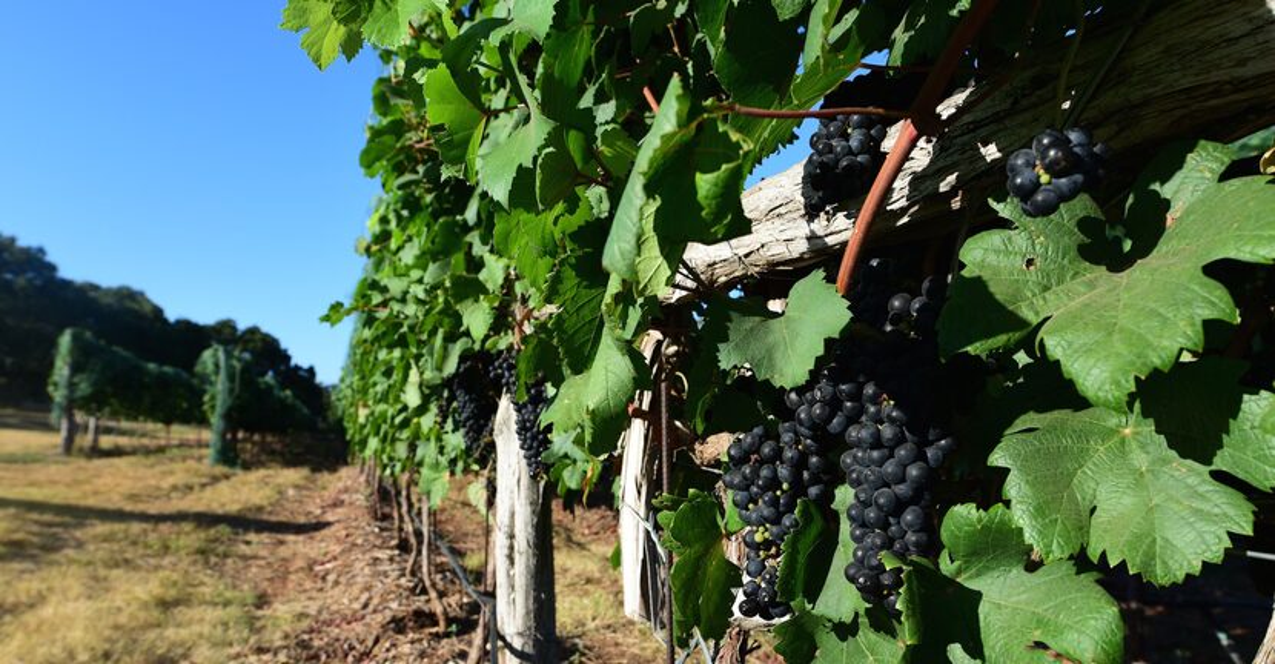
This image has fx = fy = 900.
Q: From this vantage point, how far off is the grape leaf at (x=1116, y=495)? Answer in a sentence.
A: The camera sees the grape leaf at (x=1116, y=495) at a depth of 453mm.
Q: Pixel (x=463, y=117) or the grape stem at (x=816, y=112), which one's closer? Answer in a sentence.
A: Depth-wise, of the grape stem at (x=816, y=112) and pixel (x=463, y=117), the nearer is the grape stem at (x=816, y=112).
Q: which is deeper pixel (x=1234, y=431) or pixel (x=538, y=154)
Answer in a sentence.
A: Out of pixel (x=1234, y=431) and pixel (x=538, y=154), the one further from the camera is pixel (x=538, y=154).
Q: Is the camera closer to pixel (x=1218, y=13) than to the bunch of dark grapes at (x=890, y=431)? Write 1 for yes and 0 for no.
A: 1
